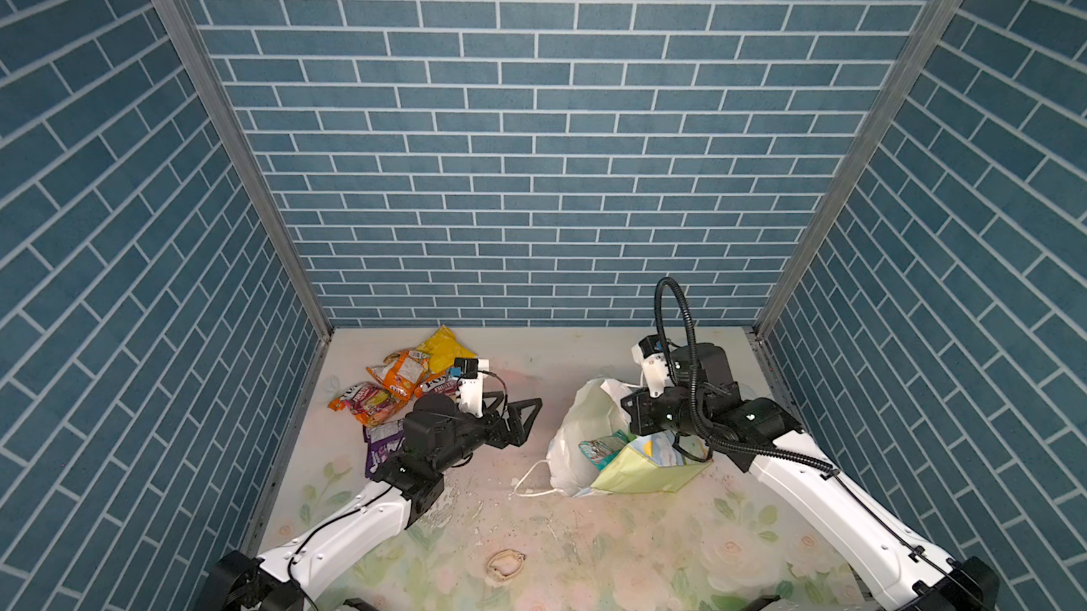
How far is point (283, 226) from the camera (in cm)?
104.1
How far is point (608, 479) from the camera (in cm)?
78.2
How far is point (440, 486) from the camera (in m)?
0.65
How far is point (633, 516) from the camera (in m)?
0.91
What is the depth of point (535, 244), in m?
1.08
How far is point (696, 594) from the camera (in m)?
0.82
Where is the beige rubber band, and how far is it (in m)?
(495, 576), 0.820 m
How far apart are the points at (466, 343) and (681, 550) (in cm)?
71.8
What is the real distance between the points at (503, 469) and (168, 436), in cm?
58.7
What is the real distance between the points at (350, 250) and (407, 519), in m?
0.75
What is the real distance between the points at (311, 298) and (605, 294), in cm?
76.0
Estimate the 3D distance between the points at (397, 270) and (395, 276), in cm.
1.5
